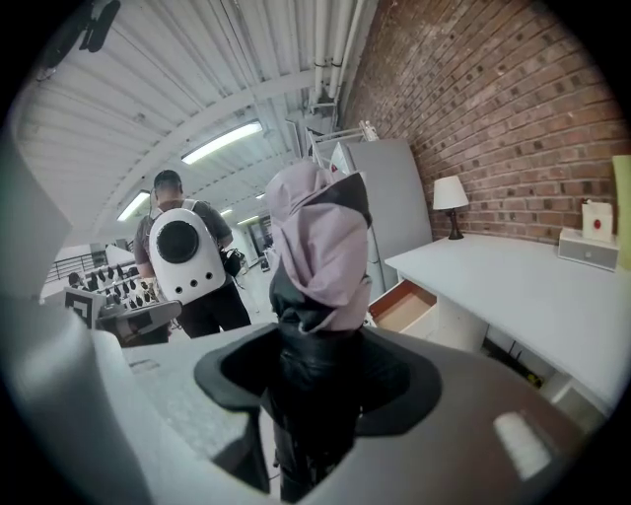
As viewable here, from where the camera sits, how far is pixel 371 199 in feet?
2.951

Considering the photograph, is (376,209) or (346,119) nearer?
(376,209)

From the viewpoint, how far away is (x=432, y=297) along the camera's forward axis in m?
0.612

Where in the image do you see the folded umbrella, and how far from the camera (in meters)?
[317,237], 0.084 meters

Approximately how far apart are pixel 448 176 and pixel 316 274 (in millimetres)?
1145

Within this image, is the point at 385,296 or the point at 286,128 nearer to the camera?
the point at 385,296

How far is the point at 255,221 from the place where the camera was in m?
4.282

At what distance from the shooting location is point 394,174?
2.894 feet

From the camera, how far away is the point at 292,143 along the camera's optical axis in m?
2.351

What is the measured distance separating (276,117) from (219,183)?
2.158 meters

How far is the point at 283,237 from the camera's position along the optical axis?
3.51 inches

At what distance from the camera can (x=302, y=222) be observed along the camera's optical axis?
0.285ft

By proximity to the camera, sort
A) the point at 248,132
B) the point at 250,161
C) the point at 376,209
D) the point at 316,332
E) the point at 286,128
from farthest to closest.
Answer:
the point at 250,161 > the point at 286,128 > the point at 248,132 > the point at 376,209 > the point at 316,332

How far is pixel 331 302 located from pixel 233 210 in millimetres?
4843

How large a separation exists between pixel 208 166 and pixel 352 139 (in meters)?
2.640

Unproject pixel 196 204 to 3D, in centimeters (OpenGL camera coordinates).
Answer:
(-69.2, 26.9, -69.4)

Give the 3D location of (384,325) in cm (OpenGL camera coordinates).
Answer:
(35.1, -39.5, -70.7)

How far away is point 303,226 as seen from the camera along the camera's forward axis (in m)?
0.087
